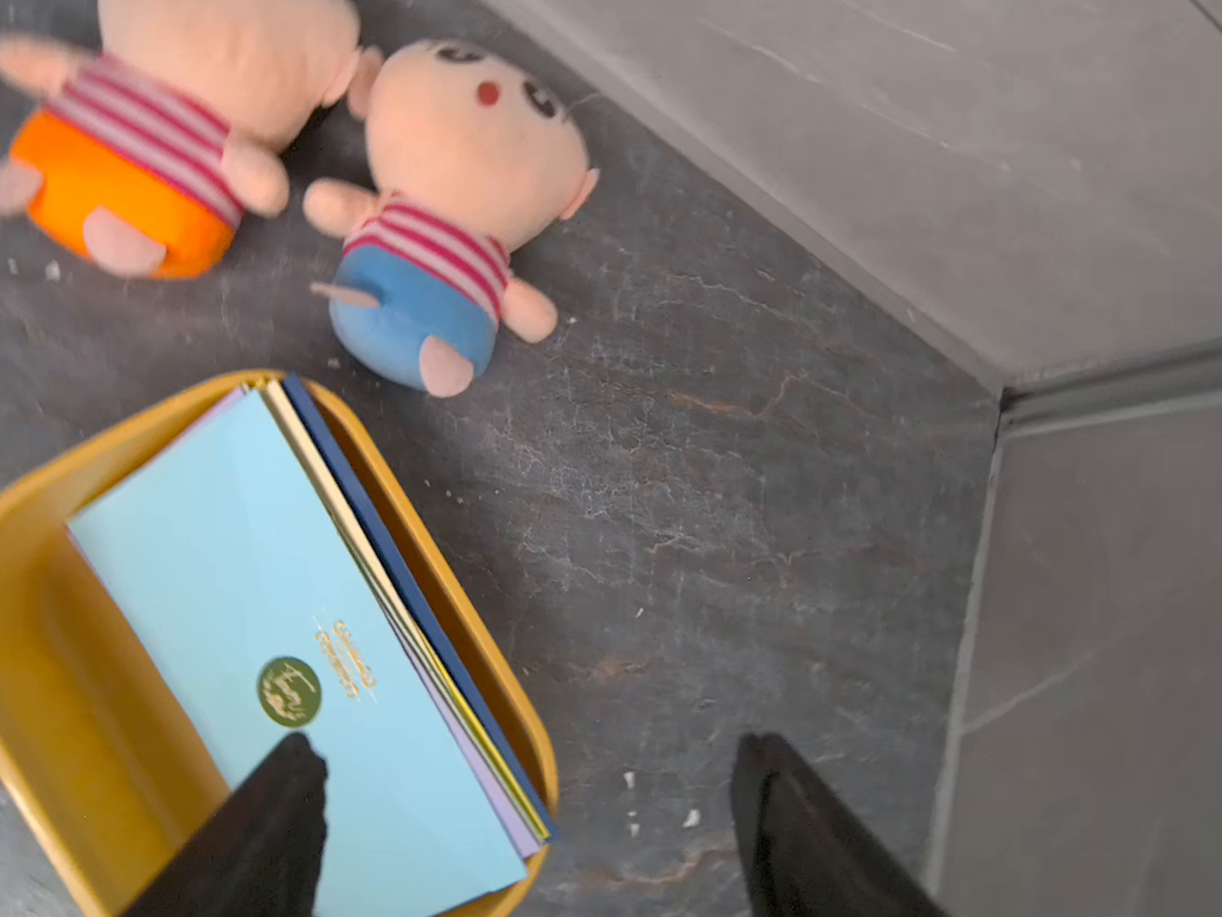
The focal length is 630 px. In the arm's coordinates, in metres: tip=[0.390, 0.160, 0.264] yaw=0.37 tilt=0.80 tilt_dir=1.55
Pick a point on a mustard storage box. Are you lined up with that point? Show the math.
Mustard storage box: pixel (67, 706)
Spot straight below the gripper: (385, 647)
Offset right in the image ≈ -0.119 m
Offset up in the image ≈ -0.025 m
Image right, in the arm's axes = (cos(yaw), sin(yaw)) = (cos(0.37), sin(0.37)) = (0.932, 0.362)
Image up, in the arm's axes = (-sin(yaw), cos(yaw)) = (-0.362, 0.932)
Move = offset right × image right + offset up × image up = -0.119 × (0.932, 0.362) + (-0.025) × (-0.362, 0.932) = (-0.102, -0.066) m
Goal = tip + move = (0.390, 0.160) + (-0.102, -0.066) = (0.288, 0.094) m
Length of the move = √((-0.102)² + (-0.066)²) = 0.121 m
Lined up (within 0.02 m)? 0.121 ≥ 0.02, so no
